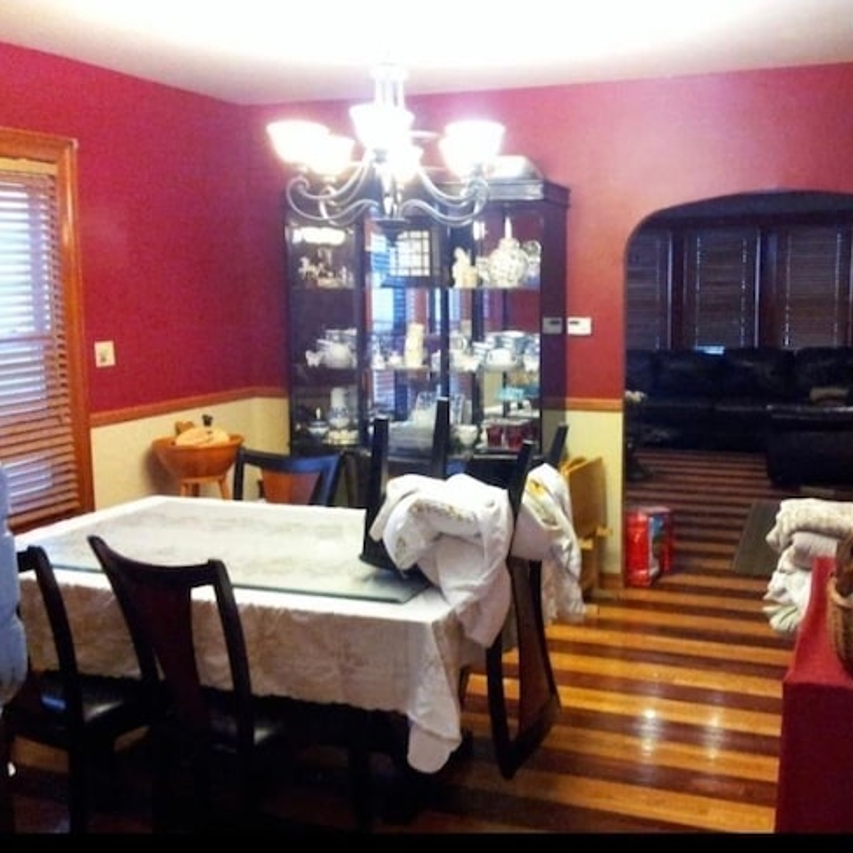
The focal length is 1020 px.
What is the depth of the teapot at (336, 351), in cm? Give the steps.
Edge pixels: (336, 328), (336, 369)
True size ≈ 21.6 cm
Apparent size = 369 - 328 = 41 px
Distance = focal length × true size / apparent size = 1020 × 21.6 / 41 = 537.4 cm
